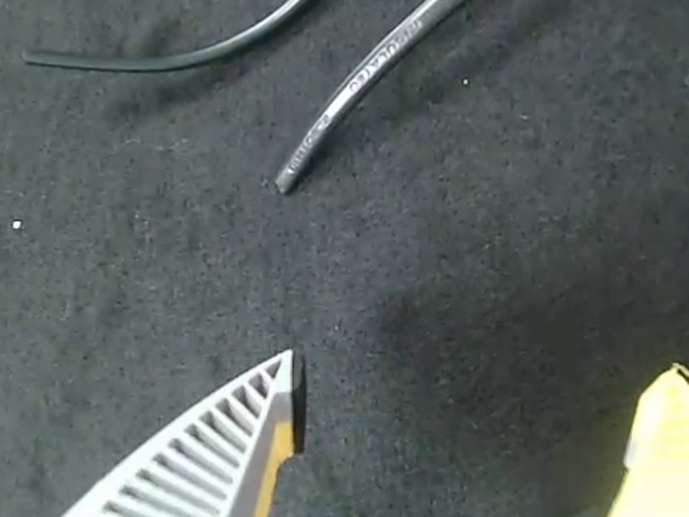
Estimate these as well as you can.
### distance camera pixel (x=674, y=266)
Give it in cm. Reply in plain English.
Measured from the camera, pixel (x=674, y=266) is 14 cm away.

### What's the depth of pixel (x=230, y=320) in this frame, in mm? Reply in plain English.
The depth of pixel (x=230, y=320) is 177 mm.

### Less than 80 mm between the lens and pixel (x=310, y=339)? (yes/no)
No.

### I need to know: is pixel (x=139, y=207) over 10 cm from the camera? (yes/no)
Yes.

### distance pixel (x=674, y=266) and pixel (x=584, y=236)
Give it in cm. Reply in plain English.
The Euclidean distance from pixel (x=674, y=266) to pixel (x=584, y=236) measures 2 cm.

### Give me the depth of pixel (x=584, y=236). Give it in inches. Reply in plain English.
Pixel (x=584, y=236) lies at roughly 6 in from the camera.

